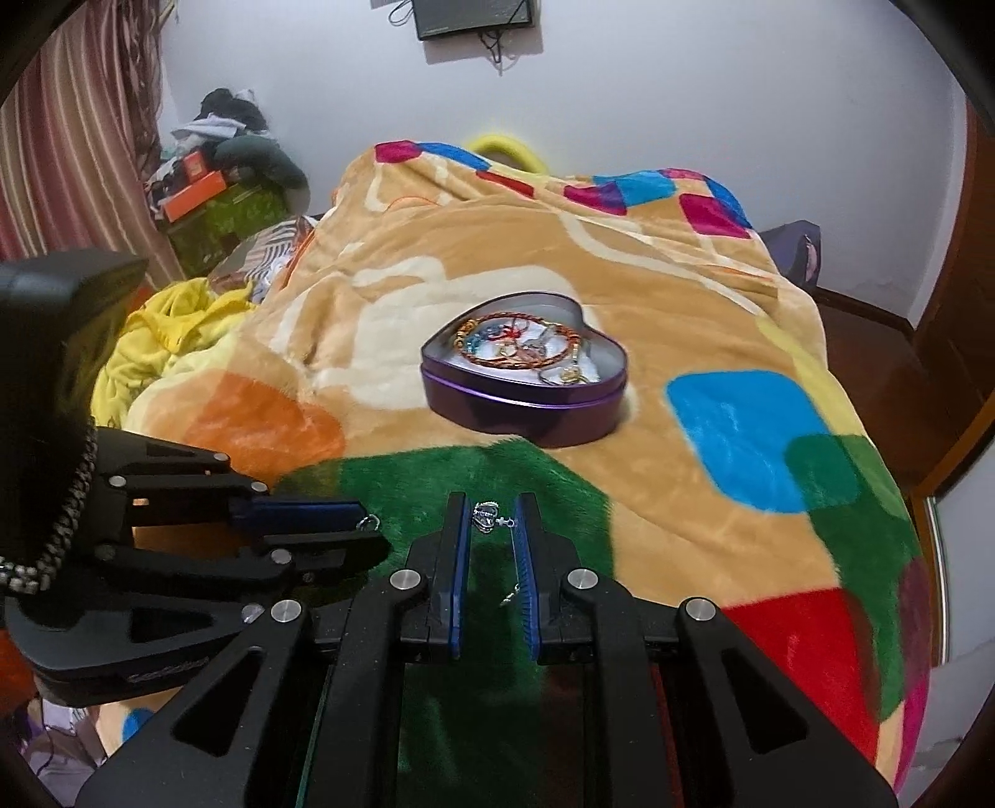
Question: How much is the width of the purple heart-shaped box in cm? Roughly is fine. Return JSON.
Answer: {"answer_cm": 10}

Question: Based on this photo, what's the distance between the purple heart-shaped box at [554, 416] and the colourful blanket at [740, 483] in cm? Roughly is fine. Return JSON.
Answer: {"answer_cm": 10}

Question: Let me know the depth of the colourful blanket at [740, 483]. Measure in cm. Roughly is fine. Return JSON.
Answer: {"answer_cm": 15}

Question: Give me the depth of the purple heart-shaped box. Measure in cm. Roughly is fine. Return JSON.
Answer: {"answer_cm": 17}

